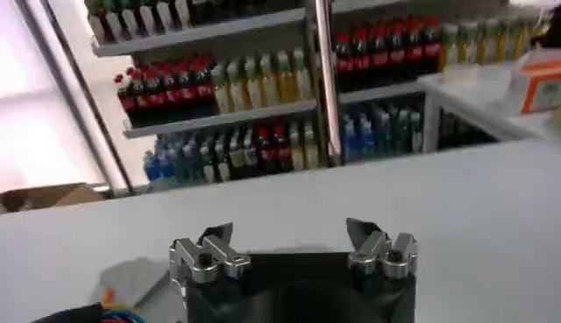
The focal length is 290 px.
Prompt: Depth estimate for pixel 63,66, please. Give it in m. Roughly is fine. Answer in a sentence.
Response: The estimated depth of pixel 63,66 from the camera is 1.80 meters.

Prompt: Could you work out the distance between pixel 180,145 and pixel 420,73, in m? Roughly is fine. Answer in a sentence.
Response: The 3D distance between pixel 180,145 and pixel 420,73 comes to 1.14 meters.

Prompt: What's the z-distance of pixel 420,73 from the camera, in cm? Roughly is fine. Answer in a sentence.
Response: Looking through the camera, pixel 420,73 is about 122 centimeters away.

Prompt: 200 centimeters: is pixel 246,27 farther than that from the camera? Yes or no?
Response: No

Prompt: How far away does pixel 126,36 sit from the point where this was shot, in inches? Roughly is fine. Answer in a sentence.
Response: Pixel 126,36 has a depth from the camera of 47 inches.

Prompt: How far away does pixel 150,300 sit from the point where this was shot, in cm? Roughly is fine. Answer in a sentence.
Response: Pixel 150,300 sits 36 centimeters from the camera.

